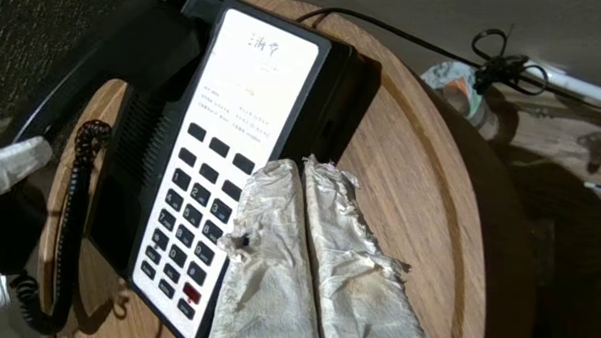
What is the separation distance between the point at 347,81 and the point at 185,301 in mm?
170

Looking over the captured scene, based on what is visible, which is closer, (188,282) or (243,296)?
(243,296)

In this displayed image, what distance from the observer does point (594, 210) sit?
73.6cm

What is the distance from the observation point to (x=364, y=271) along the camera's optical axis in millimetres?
88

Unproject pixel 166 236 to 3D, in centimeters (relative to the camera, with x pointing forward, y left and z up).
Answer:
(32.9, 8.9, -4.5)

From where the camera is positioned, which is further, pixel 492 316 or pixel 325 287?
pixel 492 316

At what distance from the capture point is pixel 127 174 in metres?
0.353

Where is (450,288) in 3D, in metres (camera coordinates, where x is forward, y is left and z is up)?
(0.259, -0.075, -0.061)

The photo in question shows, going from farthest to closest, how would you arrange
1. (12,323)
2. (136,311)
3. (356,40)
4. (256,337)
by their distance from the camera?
(12,323), (136,311), (356,40), (256,337)

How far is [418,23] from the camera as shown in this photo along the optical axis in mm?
608

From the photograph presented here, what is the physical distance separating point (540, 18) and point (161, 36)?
377 mm

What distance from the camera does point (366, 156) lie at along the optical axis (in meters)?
0.297

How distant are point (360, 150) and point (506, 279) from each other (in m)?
0.103

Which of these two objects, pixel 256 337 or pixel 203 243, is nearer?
pixel 256 337

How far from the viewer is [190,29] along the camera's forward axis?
307 millimetres

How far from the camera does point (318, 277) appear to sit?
8.8cm

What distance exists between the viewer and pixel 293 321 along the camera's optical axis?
7.7 centimetres

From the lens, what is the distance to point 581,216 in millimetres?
743

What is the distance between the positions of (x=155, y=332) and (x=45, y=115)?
18.3cm

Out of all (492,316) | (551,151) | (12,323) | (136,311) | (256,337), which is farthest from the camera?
(551,151)

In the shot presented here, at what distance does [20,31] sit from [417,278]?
512 mm

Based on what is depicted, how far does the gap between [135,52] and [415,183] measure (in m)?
0.178

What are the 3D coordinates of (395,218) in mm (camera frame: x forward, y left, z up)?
(282, -51, -27)
